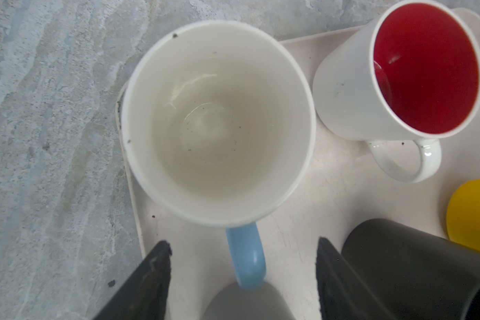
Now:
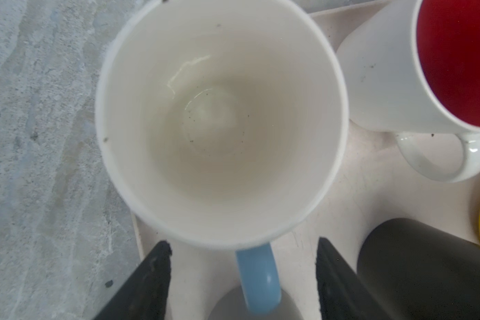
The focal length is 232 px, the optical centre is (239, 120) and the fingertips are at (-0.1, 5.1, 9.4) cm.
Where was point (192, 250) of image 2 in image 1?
[190, 248]
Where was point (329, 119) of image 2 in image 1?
[301, 129]
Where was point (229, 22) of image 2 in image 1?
[223, 50]
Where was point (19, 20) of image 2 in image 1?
[37, 43]
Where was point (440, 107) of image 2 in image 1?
[396, 118]
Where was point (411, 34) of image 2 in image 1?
[370, 60]
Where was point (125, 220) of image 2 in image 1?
[128, 223]
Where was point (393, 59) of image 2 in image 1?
[357, 79]
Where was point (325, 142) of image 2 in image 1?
[299, 145]
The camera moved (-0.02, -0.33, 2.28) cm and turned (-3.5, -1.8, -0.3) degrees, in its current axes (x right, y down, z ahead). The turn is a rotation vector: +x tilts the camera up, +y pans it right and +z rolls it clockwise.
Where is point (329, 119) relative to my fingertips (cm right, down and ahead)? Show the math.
Match in image 1: (301, 129)
Lens distortion: small
Without the rotation = (301, 129) rotated by (3.5, 1.8, 0.3) degrees = (309, 115)
Disparity in x = 309 - 329 = -20 px
Pixels from centre = 309 - 239 = 70 px
Depth = (focal length × move right - pixels from centre × move ahead) / disparity = (232 × (-0.02) - 70 × 2.28) / (-20) = (-4.64 - 159.6) / (-20) = -164.24 / (-20) = 8.2 cm
Right of the camera = (x - centre x) × depth / focal length = (329 - 239) × 8.2 / 232 = 3.2 cm
Down from the camera = (y - centre y) × depth / focal length = (119 - 120) × 8.2 / 232 = 0.0 cm
Offset = (right, down, depth) - fingertips = (3.2, 0.0, 8.2) - (-0.1, 5.1, 9.4) = (3.3, -5.1, -1.2) cm
Is that point where the fingertips would close? no
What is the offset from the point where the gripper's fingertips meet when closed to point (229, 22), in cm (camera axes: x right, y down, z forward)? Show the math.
Match in image 1: (223, 50)
Lens distortion: small
Without the rotation = (223, 50) rotated by (3.5, 1.8, 0.3) degrees = (230, 34)
Disparity in y = 34 - 22 = 12 px
Pixels from centre = 34 - 120 = -86 px
Depth = (focal length × move down - pixels from centre × move ahead) / disparity = (232 × (-0.33) - (-86) × 2.28) / 12 = (-76.56 - (-196.08)) / 12 = 119.52 / 12 = 10.0 cm
Right of the camera ≈ -0.4 cm
Down from the camera ≈ -3.9 cm
Offset = (right, down, depth) - fingertips = (-0.4, -3.9, 10.0) - (-0.1, 5.1, 9.4) = (-0.3, -9.0, 0.6) cm
Is that point where the fingertips would close? no
